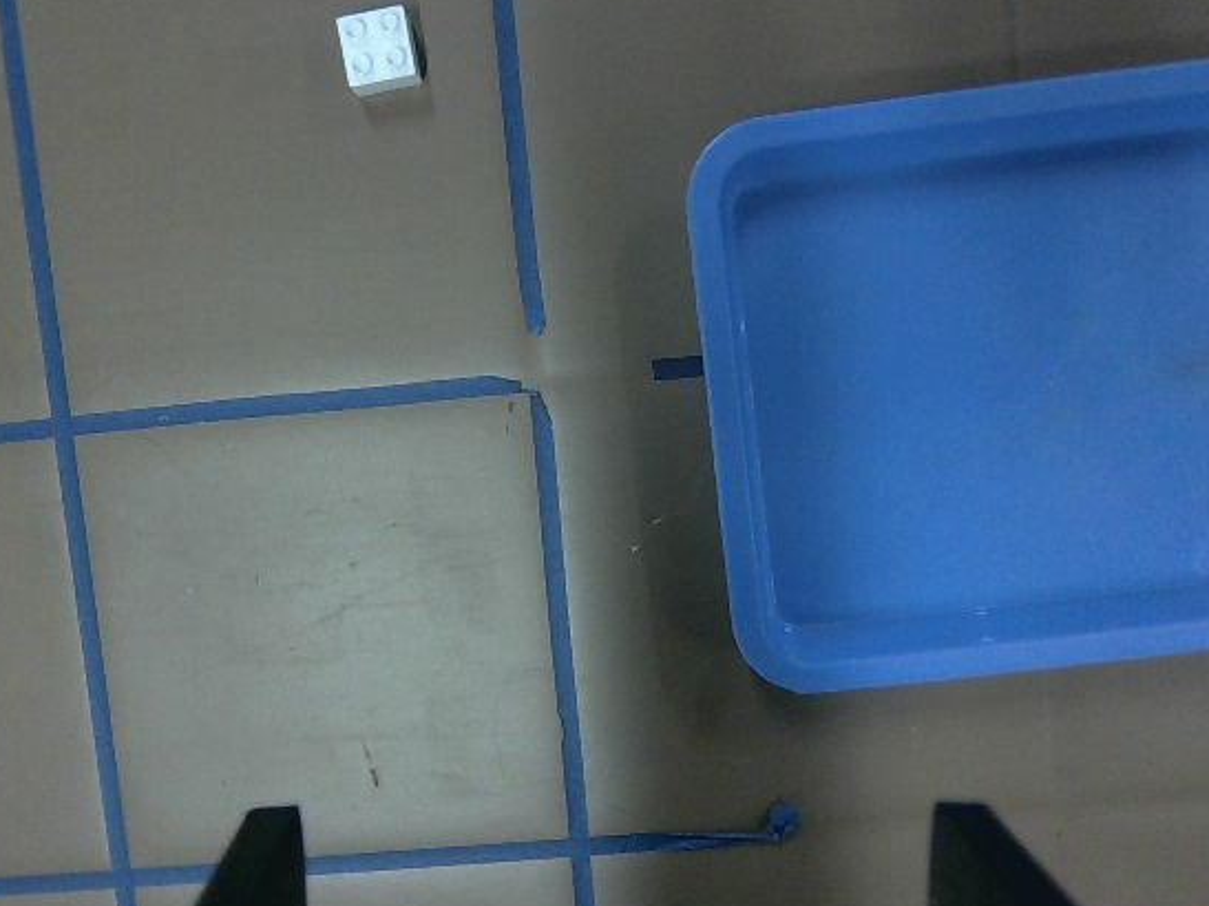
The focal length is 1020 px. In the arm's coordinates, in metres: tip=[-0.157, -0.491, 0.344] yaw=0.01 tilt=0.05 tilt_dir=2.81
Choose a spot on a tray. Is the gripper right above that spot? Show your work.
Tray: pixel (971, 295)
Spot straight below the gripper: (599, 498)
Error right in the image ≈ 0.179 m
Error up in the image ≈ 0.098 m
Image right, in the arm's axes = (cos(yaw), sin(yaw)) = (cos(0.01), sin(0.01)) = (1.000, 0.010)
Image up, in the arm's axes = (-sin(yaw), cos(yaw)) = (-0.010, 1.000)
Move = error right · image right + error up · image up = 0.179 · (1.000, 0.010) + 0.098 · (-0.010, 1.000) = (0.178, 0.100) m
Goal = tip + move = (-0.157, -0.491) + (0.178, 0.100) = (0.021, -0.391) m
Length of the move = √(0.178² + 0.100²) = 0.204 m
Lined up (within 0.02 m)? 0.204 ≥ 0.02, so no
